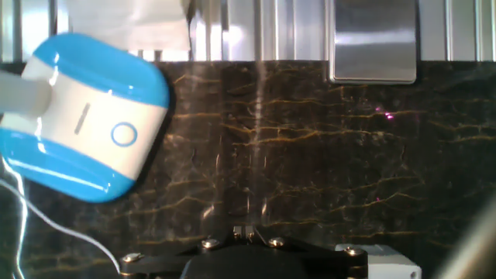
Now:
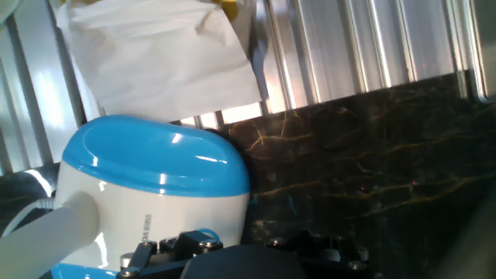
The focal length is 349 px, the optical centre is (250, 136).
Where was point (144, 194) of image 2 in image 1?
[89, 90]
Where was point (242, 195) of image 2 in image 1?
[162, 108]
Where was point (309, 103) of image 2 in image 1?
[222, 59]
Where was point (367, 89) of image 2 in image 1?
[262, 59]
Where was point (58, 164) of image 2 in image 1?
[25, 62]
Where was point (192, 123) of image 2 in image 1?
[136, 55]
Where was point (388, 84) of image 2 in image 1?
[276, 58]
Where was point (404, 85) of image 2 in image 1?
[286, 60]
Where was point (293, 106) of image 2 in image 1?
[211, 59]
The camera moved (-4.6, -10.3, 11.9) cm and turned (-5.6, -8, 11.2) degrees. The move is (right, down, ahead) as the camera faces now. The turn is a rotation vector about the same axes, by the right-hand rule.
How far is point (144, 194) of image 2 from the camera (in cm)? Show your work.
Match in image 1: (89, 90)
Lens distortion: small
Corrected for the turn = (89, 90) rotated by (5.6, 8, -11.2) degrees = (134, 85)
Shift in y = 85 - 194 = -109 px
Pixels from centre = 85 - 136 = -51 px
Depth = (focal length * move down - pixels from centre * move ahead) / shift = (349 * (-10.3) - (-51) * 11.9) / (-109) = (-3594.7 - (-606.9)) / (-109) = -2987.8 / (-109) = 27.4 cm
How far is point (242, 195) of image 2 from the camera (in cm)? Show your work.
Match in image 1: (162, 108)
Lens distortion: small
Corrected for the turn = (162, 108) rotated by (5.6, 8, -11.2) degrees = (205, 87)
Shift in y = 87 - 195 = -108 px
Pixels from centre = 87 - 136 = -49 px
Depth = (focal length * move down - pixels from centre * move ahead) / shift = (349 * (-10.3) - (-49) * 11.9) / (-108) = (-3594.7 - (-583.1)) / (-108) = -3011.6 / (-108) = 27.9 cm
